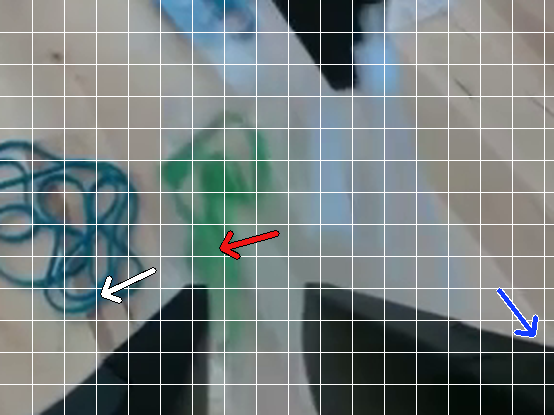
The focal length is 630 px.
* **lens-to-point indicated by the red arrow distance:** 29.0cm
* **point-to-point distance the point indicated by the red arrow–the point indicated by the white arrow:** 5.9cm
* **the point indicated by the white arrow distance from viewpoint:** 27.2cm
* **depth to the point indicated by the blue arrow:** 27.6cm
